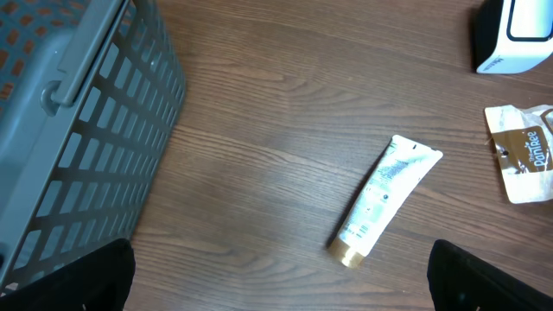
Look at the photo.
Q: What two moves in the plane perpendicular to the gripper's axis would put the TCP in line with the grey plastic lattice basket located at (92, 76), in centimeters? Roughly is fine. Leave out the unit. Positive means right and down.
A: [-13, -4]
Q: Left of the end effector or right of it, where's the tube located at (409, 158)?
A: right
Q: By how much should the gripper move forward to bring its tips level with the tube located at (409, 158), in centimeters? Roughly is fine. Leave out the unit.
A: 30
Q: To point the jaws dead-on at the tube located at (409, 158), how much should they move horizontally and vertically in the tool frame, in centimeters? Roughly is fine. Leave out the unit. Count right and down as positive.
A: [19, 11]
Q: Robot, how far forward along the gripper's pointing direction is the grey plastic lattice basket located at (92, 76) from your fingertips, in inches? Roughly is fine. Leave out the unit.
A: 5
